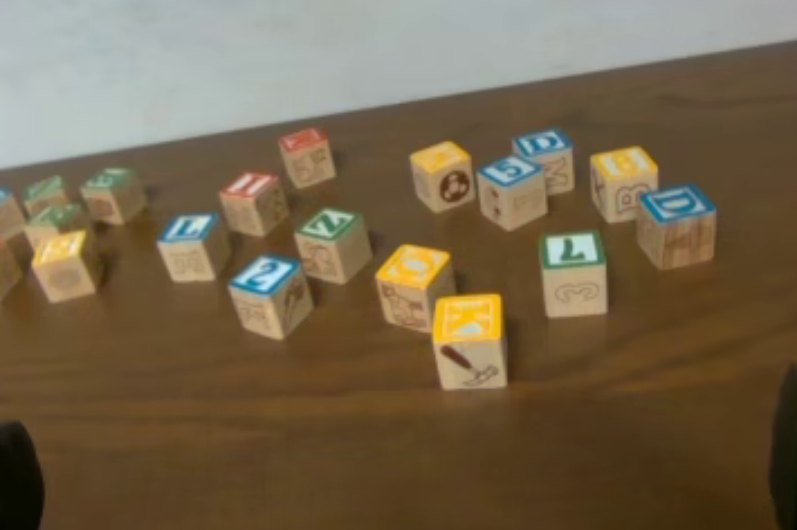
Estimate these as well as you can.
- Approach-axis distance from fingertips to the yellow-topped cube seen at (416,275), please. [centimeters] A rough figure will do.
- 25 cm
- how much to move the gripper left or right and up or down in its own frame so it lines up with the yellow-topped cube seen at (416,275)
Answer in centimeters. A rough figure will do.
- 1 cm to the right; 11 cm down
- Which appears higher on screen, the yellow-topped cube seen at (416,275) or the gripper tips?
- the yellow-topped cube seen at (416,275)
